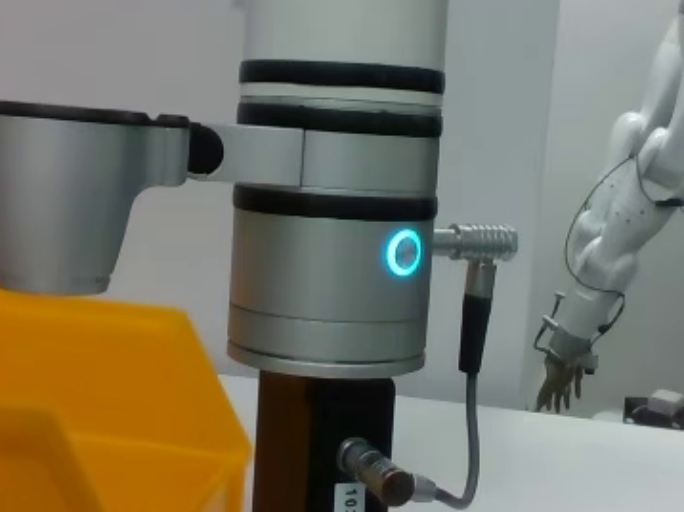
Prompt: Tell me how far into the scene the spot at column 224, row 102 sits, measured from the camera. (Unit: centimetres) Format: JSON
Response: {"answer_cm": 79.6}

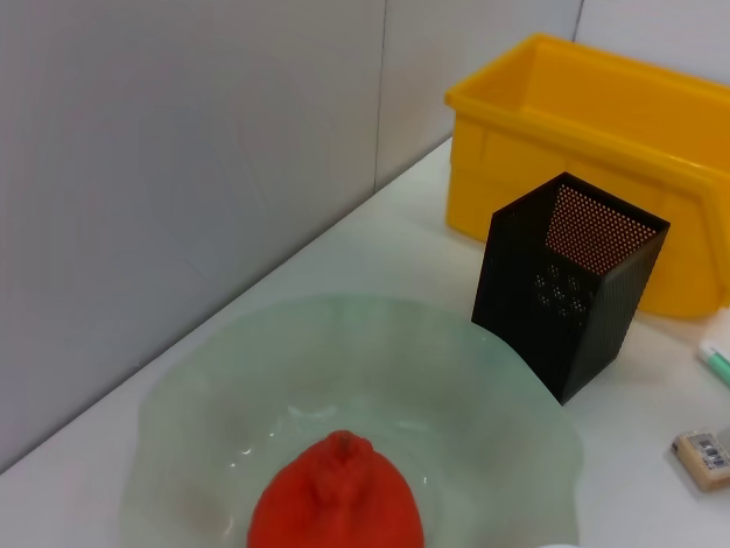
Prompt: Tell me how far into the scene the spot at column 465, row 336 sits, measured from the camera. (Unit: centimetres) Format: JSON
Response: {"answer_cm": 40.8}

